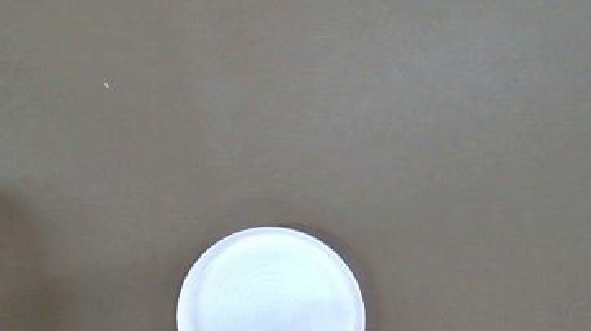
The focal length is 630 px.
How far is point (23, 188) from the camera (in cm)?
62.4
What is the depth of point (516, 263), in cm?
61.4
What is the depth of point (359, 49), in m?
0.59
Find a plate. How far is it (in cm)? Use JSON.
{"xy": [270, 291], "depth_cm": 62.4}
